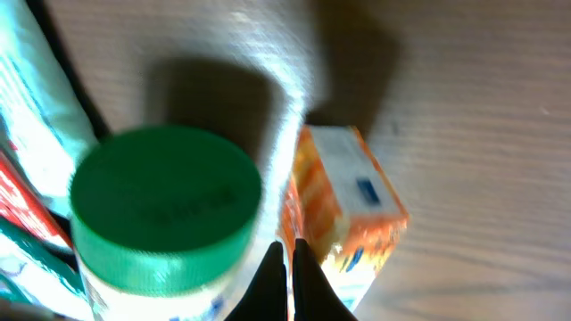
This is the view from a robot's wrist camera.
The spot at 488,68 and the spot at 511,229: which one is nearer to the camera? spot at 488,68
Which object, the spot at 403,144 or the spot at 325,160, has more distance to the camera? spot at 403,144
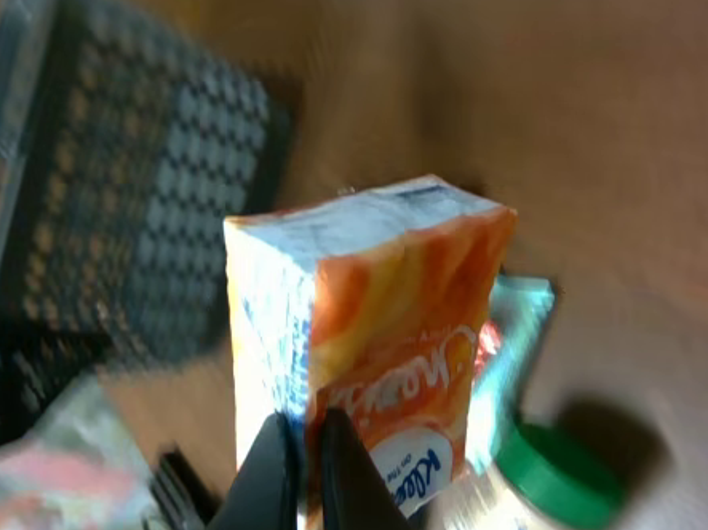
The spot at 568,195 and the spot at 262,208: which one is nearer to the camera? spot at 568,195
Which object, the spot at 250,195 or the spot at 74,187, has more distance to the camera? spot at 250,195
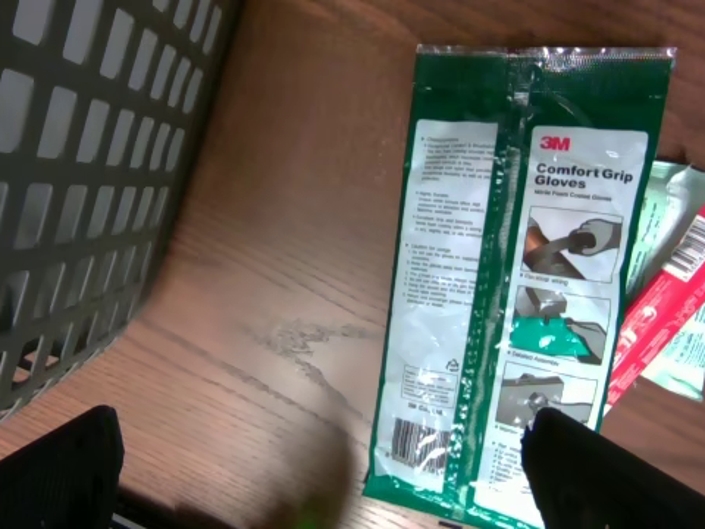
The spot at 467,177 and the spot at 74,379: which one is nearer to the camera? spot at 467,177
Which object, the spot at 689,360 or the spot at 62,407, has more distance to the camera? spot at 62,407
